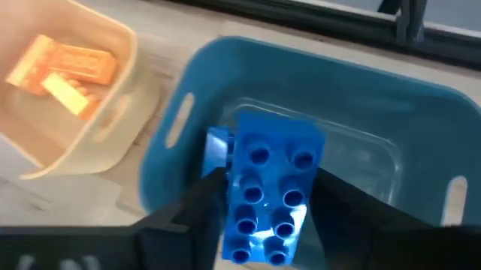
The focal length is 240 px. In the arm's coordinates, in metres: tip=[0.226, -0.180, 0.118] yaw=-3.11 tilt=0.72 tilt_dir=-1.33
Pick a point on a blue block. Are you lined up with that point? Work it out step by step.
Blue block: at (268, 187)
Going straight down, the gripper lands at: (267, 177)
Offset right in the image ≈ 0.002 m
Offset up in the image ≈ -0.007 m
Image right, in the arm's axes = (cos(yaw), sin(yaw)) = (cos(-3.11), sin(-3.11)) = (-1.000, -0.032)
Image up, in the arm's axes = (-sin(yaw), cos(yaw)) = (0.032, -1.000)
Move = offset right · image right + offset up · image up = 0.002 · (-1.000, -0.032) + (-0.007) · (0.032, -1.000) = (-0.002, 0.007) m
Target = tip + move = (0.226, -0.180) + (-0.002, 0.007) = (0.224, -0.173) m
Length of the move = √((-0.002)² + 0.007²) = 0.007 m
Lined up (within 0.02 m)? 0.007 < 0.02, so yes
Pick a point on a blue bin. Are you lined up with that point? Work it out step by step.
Blue bin: at (330, 71)
Going straight down, the gripper lands at: (267, 177)
Offset right in the image ≈ 0.046 m
Offset up in the image ≈ 0.090 m
Image right, in the arm's axes = (cos(yaw), sin(yaw)) = (cos(-3.11), sin(-3.11)) = (-1.000, -0.032)
Image up, in the arm's axes = (-sin(yaw), cos(yaw)) = (0.032, -1.000)
Move = offset right · image right + offset up · image up = 0.046 · (-1.000, -0.032) + 0.090 · (0.032, -1.000) = (-0.043, -0.091) m
Target = tip + move = (0.226, -0.180) + (-0.043, -0.091) = (0.183, -0.271) m
Length of the move = √((-0.043)² + (-0.091)²) = 0.101 m
Lined up (within 0.02 m)? 0.101 ≥ 0.02, so no
